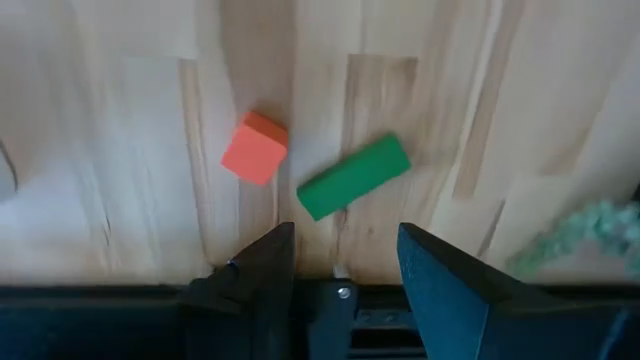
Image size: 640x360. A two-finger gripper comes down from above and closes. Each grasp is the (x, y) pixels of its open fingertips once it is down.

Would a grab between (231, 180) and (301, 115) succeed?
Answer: Yes

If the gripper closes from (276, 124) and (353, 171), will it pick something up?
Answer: No

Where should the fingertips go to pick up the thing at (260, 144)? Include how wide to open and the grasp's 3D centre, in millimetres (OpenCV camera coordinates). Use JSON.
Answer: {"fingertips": [[219, 122], [292, 162]], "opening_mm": 52, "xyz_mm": [-41, -25, 205]}

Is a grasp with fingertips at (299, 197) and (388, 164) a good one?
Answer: No

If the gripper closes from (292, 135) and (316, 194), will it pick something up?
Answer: No

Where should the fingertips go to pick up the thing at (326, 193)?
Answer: [[335, 149], [367, 201]]

